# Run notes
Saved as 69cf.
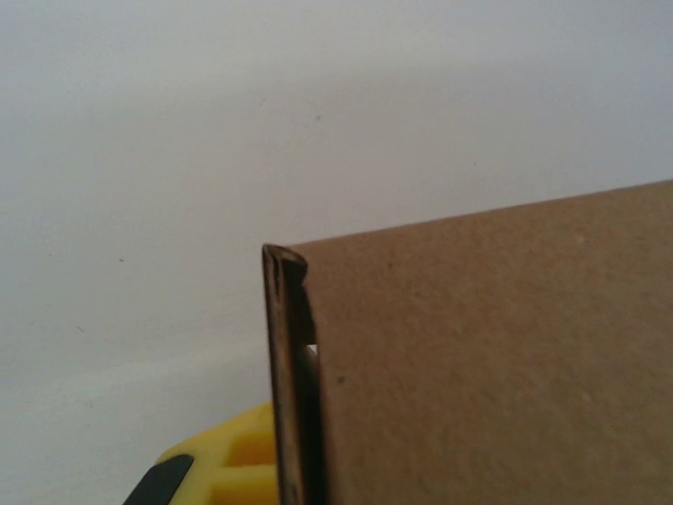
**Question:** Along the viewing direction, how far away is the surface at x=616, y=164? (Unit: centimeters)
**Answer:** 34.2

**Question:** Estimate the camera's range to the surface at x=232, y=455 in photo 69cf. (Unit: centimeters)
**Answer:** 6.5

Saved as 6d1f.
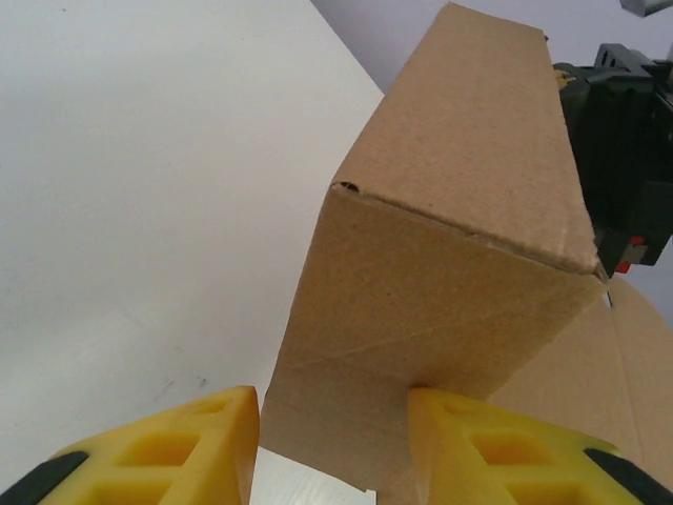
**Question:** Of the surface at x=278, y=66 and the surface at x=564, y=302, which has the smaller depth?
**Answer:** surface at x=564, y=302

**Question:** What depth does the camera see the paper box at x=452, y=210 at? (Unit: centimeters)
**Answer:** 6.4

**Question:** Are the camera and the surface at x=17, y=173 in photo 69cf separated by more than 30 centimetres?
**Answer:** Nope.

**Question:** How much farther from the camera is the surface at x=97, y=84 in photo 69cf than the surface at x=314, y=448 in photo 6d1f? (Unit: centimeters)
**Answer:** 12.9

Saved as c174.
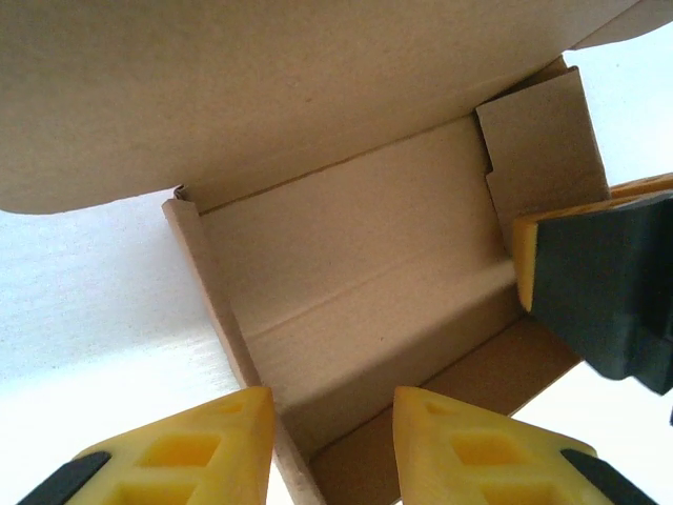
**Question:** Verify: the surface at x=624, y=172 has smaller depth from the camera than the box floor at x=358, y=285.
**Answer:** Nope.

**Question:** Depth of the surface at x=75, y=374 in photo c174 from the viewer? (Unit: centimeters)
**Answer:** 12.4

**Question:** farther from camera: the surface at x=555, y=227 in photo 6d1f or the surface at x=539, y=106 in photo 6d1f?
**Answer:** surface at x=539, y=106 in photo 6d1f

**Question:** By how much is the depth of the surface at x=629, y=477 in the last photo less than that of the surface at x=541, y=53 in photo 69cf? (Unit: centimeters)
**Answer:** 13.5

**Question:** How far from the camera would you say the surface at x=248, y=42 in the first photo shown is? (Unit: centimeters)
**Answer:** 28.9

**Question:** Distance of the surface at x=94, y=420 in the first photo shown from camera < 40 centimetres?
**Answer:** Yep.

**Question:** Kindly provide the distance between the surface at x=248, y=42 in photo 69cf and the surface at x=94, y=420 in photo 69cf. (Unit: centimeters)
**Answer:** 25.2

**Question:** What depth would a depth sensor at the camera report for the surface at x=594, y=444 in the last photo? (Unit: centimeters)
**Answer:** 21.6

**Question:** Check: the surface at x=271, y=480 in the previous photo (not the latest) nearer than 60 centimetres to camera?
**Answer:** Yep.

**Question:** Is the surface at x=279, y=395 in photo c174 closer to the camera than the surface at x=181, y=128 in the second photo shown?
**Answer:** Yep.

